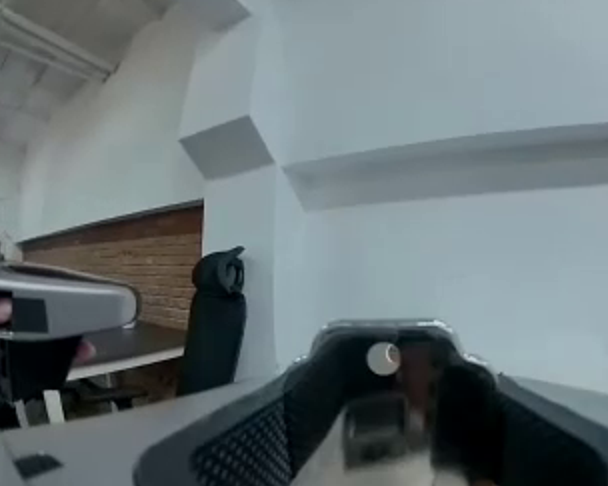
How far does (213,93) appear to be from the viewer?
111.6 centimetres

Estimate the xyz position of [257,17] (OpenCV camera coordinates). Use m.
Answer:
(-0.233, -0.887, 1.066)

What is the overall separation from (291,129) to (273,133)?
7.6cm

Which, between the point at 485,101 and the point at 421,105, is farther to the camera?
the point at 421,105

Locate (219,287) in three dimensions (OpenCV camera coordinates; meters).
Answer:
(-0.262, 0.133, 0.947)

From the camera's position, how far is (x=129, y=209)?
1685 mm

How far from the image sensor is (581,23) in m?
0.57

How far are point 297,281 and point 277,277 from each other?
10.6 centimetres

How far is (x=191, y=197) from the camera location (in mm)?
1385

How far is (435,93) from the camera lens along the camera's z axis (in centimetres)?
83.5

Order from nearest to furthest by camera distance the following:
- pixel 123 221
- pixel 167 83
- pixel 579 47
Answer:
pixel 579 47 → pixel 167 83 → pixel 123 221

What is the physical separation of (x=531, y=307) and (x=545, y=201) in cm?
36.1

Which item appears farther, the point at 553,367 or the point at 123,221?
the point at 123,221

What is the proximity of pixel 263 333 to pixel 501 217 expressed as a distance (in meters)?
0.92

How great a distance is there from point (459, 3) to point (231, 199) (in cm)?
113.1

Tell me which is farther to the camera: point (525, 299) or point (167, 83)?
point (167, 83)

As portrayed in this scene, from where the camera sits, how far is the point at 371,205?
1102 millimetres

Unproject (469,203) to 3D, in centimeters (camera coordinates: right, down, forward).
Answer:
(55.0, -13.7, 90.8)

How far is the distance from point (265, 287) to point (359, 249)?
0.37 metres

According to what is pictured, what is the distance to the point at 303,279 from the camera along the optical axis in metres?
1.20

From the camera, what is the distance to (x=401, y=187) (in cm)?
104.2

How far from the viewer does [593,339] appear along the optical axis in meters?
0.66

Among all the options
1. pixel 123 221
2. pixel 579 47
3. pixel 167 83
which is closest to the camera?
pixel 579 47
